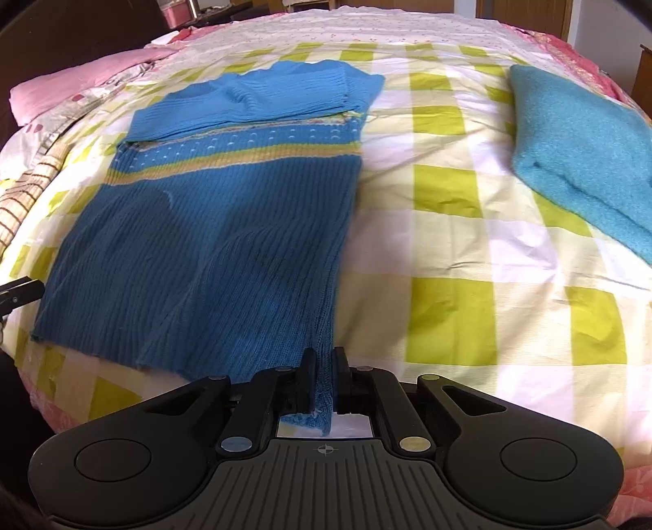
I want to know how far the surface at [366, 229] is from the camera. It's roughly 21.7 cm from the lens.
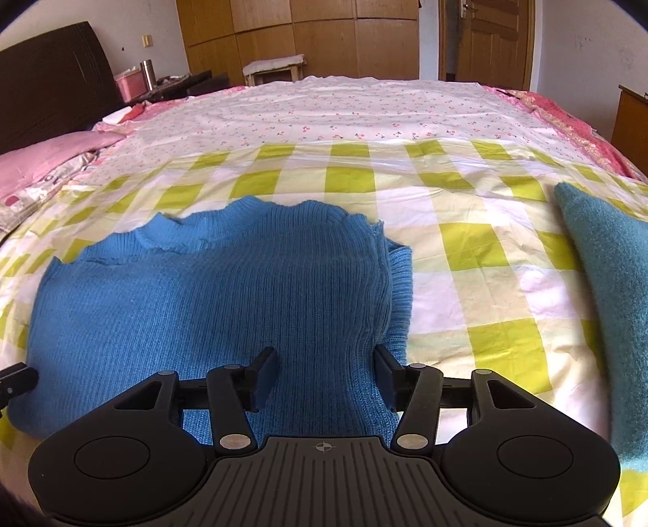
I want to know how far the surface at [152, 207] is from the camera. It's roughly 35.0 cm from the lens.
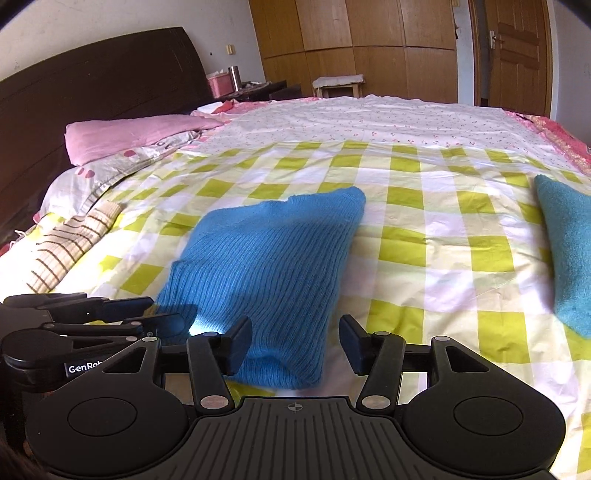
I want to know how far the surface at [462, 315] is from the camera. It's roughly 22.7 cm from the lens.
